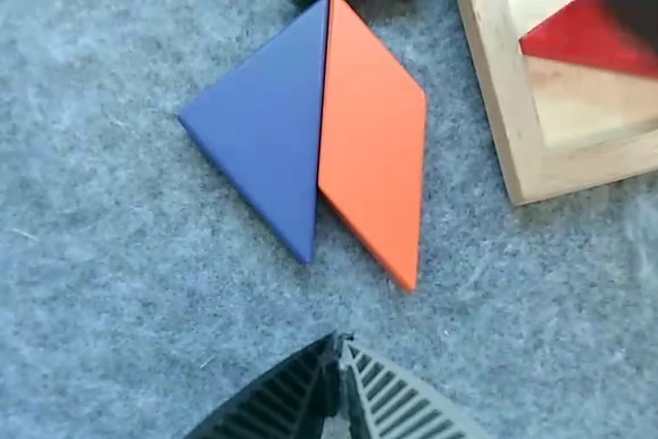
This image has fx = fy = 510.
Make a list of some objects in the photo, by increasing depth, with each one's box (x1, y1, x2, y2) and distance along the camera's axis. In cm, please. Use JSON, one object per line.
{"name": "blue triangle block", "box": [178, 0, 328, 263], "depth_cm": 11.9}
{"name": "orange parallelogram block", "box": [318, 0, 426, 290], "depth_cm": 12.1}

